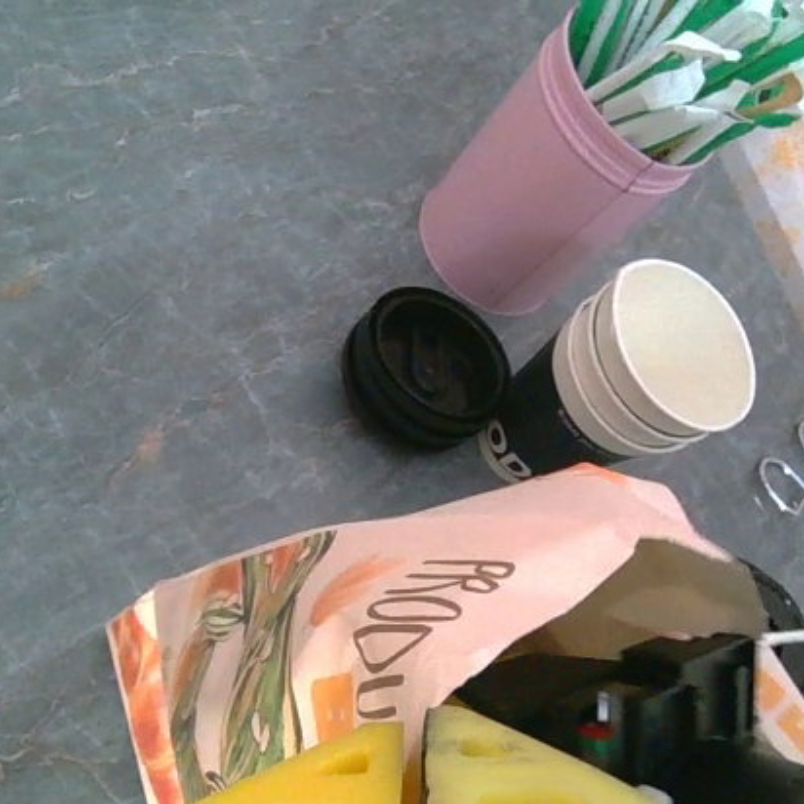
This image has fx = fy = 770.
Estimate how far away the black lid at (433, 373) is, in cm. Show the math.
Actual size ≈ 9.1 cm
Edges: (352, 330), (496, 407)
Apparent size = √((496 − 352)² + (407 − 330)²) = 163 px
Distance from the camera = focal length × actual size / apparent size = 770 × 9.1 / 163 = 43.0 cm
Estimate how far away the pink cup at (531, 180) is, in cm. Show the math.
Actual size ≈ 9.8 cm
Edges: (483, 127), (597, 255)
Apparent size = √((597 − 483)² + (255 − 127)²) = 171 px
Distance from the camera = focal length × actual size / apparent size = 770 × 9.8 / 171 = 44.1 cm
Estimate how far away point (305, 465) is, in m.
0.412
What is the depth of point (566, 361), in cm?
37.3
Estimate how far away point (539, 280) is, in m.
0.471
